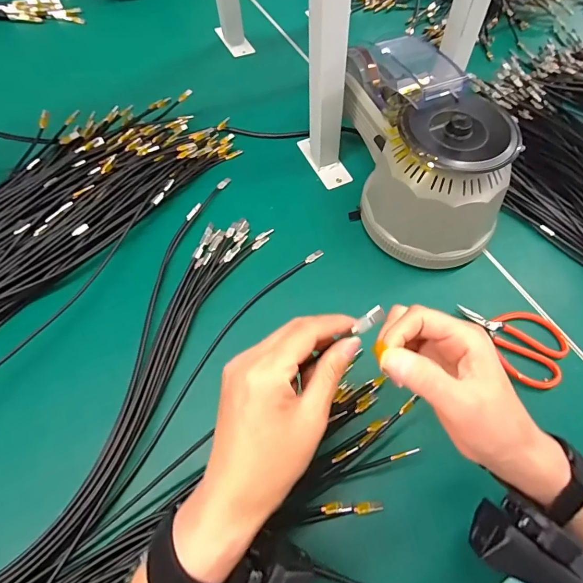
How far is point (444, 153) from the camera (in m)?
0.375
